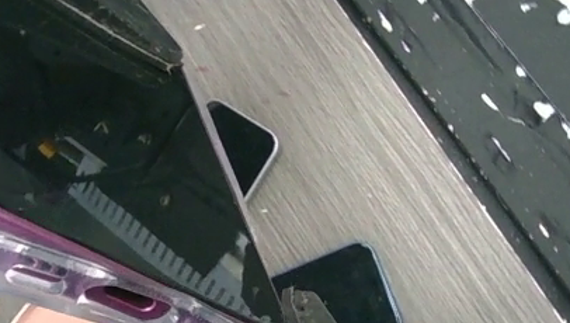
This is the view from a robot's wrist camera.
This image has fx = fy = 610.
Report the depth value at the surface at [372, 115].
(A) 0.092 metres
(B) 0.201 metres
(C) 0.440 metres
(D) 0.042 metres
C

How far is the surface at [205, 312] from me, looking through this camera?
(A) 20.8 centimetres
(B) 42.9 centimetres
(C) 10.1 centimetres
C

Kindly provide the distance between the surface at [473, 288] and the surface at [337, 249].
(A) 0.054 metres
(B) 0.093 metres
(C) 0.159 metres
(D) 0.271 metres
B

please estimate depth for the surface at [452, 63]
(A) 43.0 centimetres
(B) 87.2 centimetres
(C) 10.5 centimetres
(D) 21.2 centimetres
A

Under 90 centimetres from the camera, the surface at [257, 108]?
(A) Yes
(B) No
A

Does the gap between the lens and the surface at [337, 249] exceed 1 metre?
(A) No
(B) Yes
A

